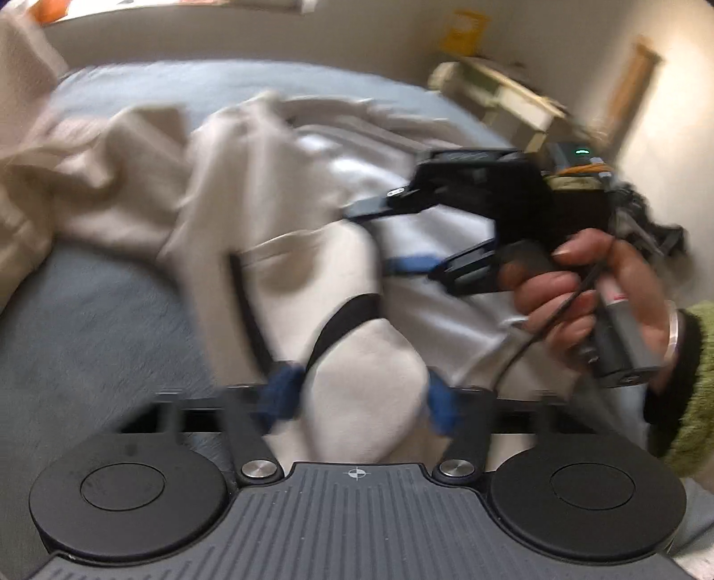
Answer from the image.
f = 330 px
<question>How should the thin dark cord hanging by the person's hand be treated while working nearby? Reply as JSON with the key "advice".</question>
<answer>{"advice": "Keep it clear of moving parts and avoid snagging or pulling it."}</answer>
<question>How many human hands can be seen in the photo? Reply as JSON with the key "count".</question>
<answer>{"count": 1}</answer>
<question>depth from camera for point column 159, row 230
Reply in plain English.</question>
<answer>Relative to the camera, point column 159, row 230 sits at a depth of 21.8 cm.</answer>
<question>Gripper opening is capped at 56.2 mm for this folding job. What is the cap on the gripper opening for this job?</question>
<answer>56.2 mm</answer>
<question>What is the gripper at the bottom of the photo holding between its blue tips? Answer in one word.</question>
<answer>Fabric</answer>
